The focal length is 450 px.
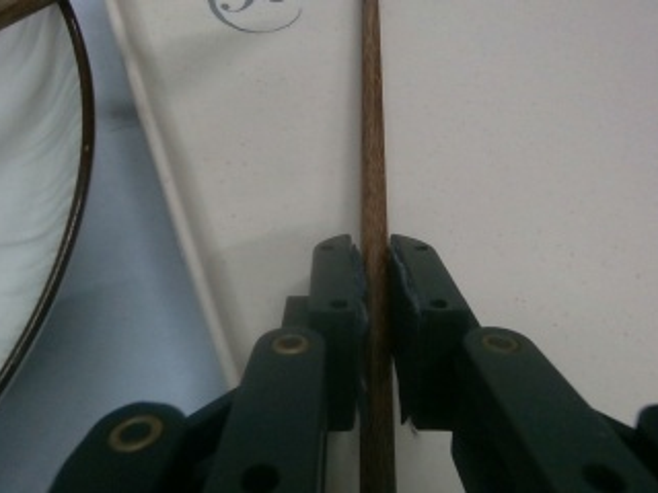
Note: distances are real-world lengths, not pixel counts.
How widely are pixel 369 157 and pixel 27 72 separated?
0.083m

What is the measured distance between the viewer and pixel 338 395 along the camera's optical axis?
7.5cm

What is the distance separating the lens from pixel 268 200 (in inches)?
4.64

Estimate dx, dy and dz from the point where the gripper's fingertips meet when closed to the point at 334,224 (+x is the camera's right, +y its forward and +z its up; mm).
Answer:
(-8, 5, 13)

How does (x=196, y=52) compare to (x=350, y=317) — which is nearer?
(x=350, y=317)

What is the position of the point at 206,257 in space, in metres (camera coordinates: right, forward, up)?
(-0.030, 0.109, -0.003)

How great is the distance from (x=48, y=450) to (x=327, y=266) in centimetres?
6.8

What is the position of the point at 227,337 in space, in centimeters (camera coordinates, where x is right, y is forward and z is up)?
(-2.4, 10.3, -2.1)

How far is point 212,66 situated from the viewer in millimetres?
127

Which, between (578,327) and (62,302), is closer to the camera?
(62,302)

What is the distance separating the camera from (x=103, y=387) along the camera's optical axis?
0.314 feet

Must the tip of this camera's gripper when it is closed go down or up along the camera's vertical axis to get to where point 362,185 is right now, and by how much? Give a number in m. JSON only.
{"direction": "up", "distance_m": 0.024}

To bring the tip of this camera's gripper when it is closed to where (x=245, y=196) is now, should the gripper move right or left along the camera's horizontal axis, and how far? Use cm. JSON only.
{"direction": "left", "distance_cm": 3.1}

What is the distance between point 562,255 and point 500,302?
2.9 cm

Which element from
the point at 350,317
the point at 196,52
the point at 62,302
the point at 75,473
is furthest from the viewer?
the point at 196,52

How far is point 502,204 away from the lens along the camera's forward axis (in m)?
0.137

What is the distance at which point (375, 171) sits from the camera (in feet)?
0.409

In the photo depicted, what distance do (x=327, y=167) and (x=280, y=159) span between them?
1.3cm

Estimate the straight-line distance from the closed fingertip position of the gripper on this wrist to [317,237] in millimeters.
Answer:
16

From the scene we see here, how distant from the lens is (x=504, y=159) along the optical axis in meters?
0.143

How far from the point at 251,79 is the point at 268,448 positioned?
0.108 meters

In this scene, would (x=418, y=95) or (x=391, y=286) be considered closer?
(x=391, y=286)

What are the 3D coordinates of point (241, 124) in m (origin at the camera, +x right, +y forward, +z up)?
(-0.024, 0.124, 0.034)

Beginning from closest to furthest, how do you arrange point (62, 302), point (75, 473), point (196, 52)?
point (75, 473) → point (62, 302) → point (196, 52)

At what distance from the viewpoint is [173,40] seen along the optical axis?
0.417ft

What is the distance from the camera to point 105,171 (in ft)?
0.364

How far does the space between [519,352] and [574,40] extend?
157 millimetres
